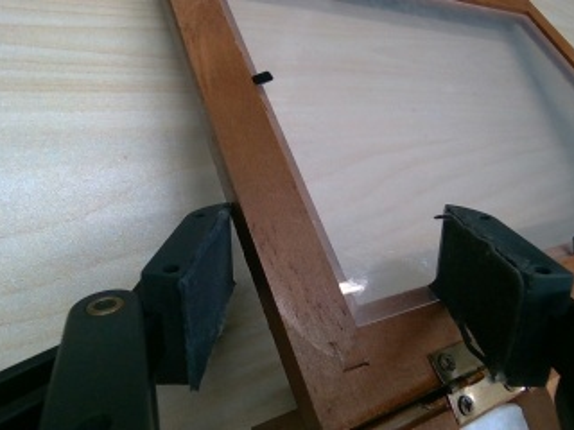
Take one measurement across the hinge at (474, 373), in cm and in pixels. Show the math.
Actual size ~ 1.7 cm
Opposite edges: (459, 343), (491, 407)
Size in pixels = sqrt((491 - 459)**2 + (407 - 343)**2) = 72 px
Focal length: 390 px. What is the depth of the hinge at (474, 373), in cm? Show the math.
Distance = focal length * actual size / size in pixels = 390 * 1.7 / 72 = 9.2 cm
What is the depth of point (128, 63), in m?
0.139
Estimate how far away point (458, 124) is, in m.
0.211
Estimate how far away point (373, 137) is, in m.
0.179
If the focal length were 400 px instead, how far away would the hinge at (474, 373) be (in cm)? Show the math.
Distance = focal length * actual size / size in pixels = 400 * 1.7 / 72 = 9.4 cm
